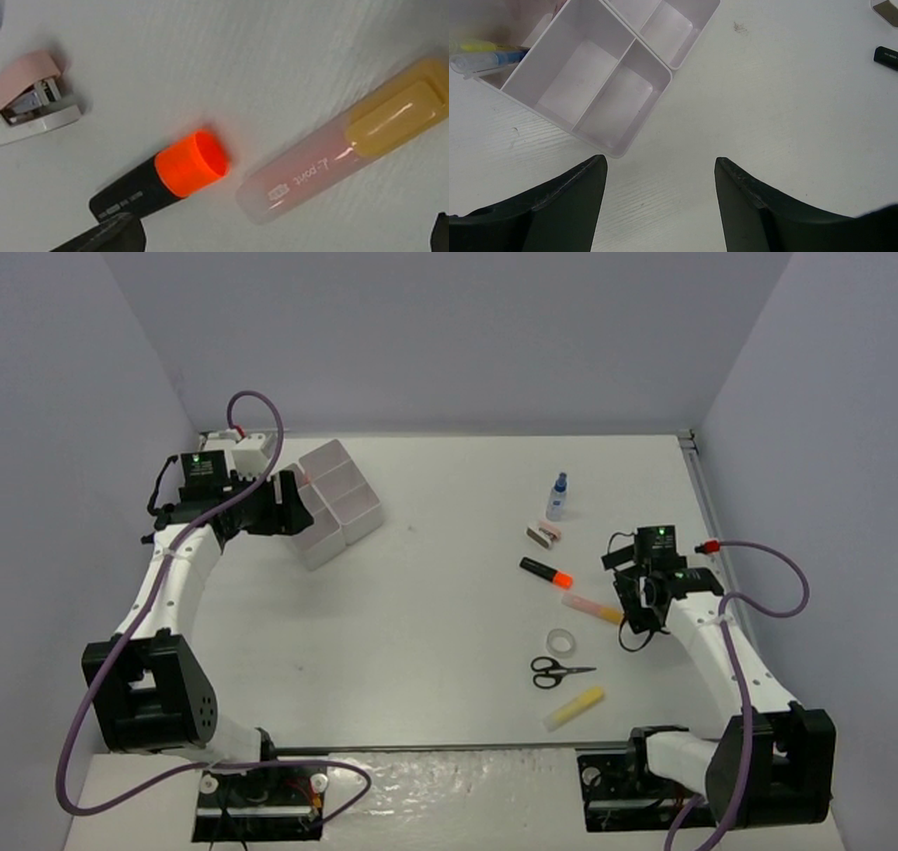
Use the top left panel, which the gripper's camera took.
how far is the pink stapler at (24, 98) away from the gripper tips
[cm] No need to be exact.
21cm

Left or right: which way must the jaws travel to line up with the yellow cap at (400, 111)?
right

Euclidean distance, fingertips → the orange-capped black highlighter at (156, 177)? [cm] No need to be exact.
14cm

What forward distance along the approach axis separates the fingertips from the yellow cap at (400, 111)? [cm] No need to be exact.
6cm

